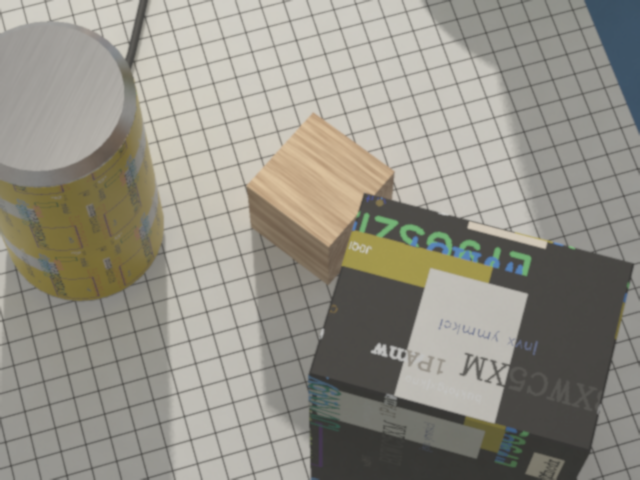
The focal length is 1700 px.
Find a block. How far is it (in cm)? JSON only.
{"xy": [315, 195], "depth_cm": 67.4}
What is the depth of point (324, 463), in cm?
61.6
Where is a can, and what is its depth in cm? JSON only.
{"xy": [74, 164], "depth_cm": 59.2}
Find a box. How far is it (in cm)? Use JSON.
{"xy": [461, 351], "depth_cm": 52.9}
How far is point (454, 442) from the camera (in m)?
0.55
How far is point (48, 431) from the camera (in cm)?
68.0
